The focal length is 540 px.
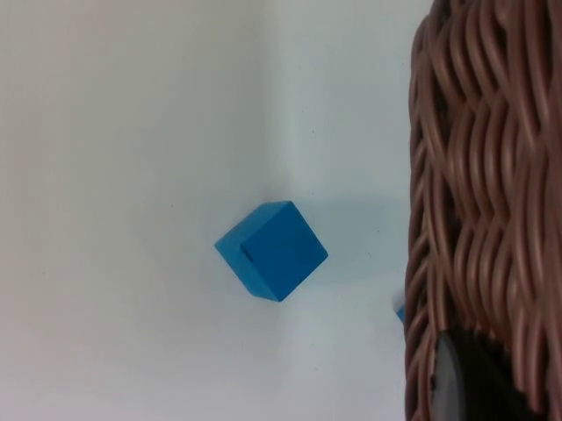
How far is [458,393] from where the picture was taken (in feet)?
0.300

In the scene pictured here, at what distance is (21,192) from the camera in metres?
0.329

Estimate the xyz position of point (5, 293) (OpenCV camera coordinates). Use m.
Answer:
(-0.166, 0.044, 0.324)

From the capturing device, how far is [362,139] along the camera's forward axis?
0.447 meters

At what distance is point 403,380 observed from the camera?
0.463 meters

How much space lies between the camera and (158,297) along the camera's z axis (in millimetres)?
367

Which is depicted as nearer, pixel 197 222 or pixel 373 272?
pixel 197 222

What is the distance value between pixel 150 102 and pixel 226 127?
0.056 m

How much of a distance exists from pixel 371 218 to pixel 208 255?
14.5 centimetres

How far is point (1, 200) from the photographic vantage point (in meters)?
0.324

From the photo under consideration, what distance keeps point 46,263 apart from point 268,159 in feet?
0.555

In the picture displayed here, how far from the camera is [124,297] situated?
356 mm

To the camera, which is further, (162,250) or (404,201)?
(404,201)

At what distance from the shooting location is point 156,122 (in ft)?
1.207

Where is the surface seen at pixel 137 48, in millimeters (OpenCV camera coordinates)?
(-98, -115, 363)

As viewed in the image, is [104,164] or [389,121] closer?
[104,164]

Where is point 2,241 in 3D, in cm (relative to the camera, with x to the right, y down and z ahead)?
(-16.8, 1.3, 32.4)

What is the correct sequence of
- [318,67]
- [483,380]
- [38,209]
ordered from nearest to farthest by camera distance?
[483,380]
[38,209]
[318,67]

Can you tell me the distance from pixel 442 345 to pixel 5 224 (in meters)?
0.293

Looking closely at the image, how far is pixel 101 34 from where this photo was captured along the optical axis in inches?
13.86

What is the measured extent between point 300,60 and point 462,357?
1.164ft

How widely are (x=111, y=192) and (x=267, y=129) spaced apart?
0.409ft

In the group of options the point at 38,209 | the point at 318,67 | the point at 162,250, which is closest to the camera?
the point at 38,209
